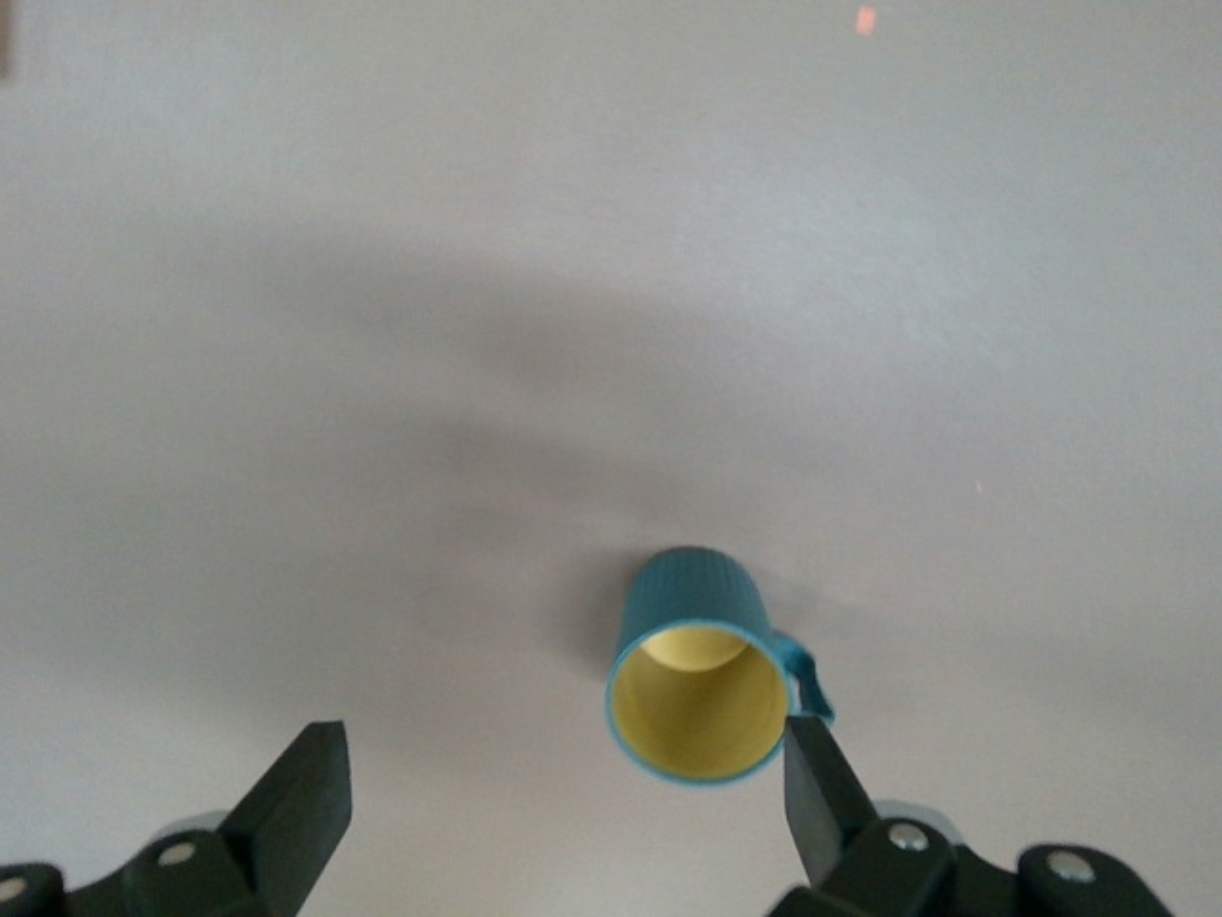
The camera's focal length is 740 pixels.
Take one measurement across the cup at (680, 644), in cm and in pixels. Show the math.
True size ≈ 10.5 cm
Edge pixels: (638, 578), (758, 766)
Size in pixels = √((758 − 638)² + (766 − 578)²) = 223 px
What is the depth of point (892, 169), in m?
0.34
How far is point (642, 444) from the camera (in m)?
0.39
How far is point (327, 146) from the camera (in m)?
0.36
